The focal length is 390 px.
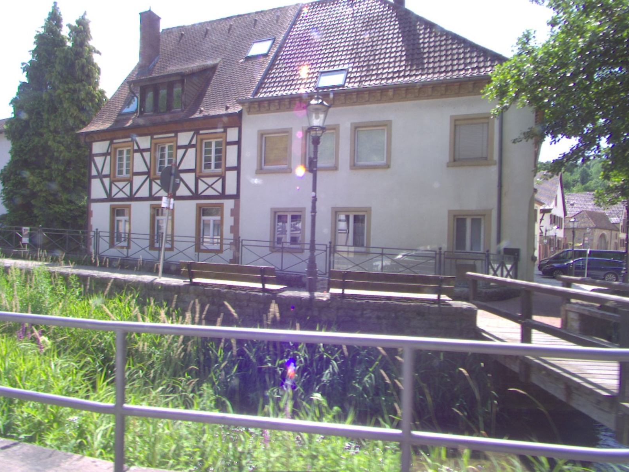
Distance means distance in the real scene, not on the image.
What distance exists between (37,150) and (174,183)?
19334 millimetres

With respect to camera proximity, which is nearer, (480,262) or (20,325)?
(20,325)

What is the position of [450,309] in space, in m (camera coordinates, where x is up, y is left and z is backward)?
(-1.14, -2.17, -6.32)

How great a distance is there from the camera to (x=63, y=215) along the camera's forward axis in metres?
18.5

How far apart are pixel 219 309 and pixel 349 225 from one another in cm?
784

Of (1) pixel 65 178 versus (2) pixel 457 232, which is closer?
(2) pixel 457 232

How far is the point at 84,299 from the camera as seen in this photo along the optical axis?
7836mm

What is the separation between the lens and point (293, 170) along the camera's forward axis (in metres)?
14.3

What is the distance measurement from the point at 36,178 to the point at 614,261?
33186 millimetres

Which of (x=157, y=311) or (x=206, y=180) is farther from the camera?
(x=206, y=180)

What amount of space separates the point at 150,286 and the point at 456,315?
5.70 meters

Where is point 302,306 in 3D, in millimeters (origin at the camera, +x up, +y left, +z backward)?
(-1152, 204, -6535)

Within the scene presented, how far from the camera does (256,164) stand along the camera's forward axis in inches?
578

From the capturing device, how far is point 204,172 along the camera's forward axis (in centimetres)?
1556

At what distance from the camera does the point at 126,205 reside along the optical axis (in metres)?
16.6

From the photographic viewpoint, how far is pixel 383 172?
44.1 ft

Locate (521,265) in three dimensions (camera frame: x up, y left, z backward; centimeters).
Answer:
(-87, -631, -1220)

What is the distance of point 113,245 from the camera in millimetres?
16957

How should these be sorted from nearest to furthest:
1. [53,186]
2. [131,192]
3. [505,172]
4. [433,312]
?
[433,312] → [505,172] → [131,192] → [53,186]

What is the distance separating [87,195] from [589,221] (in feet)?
237

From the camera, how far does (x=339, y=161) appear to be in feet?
45.2

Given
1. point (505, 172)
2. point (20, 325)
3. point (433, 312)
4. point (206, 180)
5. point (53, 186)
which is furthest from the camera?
point (53, 186)

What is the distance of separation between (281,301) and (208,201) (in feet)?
32.0
